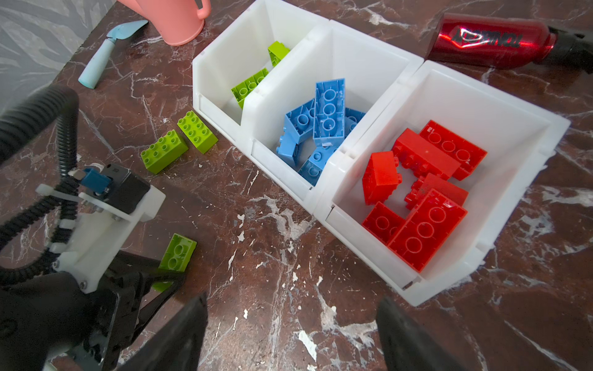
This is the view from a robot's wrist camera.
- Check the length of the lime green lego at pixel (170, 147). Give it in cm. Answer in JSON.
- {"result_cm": 6.4}
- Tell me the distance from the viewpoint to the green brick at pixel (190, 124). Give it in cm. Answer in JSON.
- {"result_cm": 32.4}
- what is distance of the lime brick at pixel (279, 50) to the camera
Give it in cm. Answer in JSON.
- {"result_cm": 31.8}
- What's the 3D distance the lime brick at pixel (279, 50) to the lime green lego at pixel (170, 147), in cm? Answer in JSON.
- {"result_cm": 21.6}
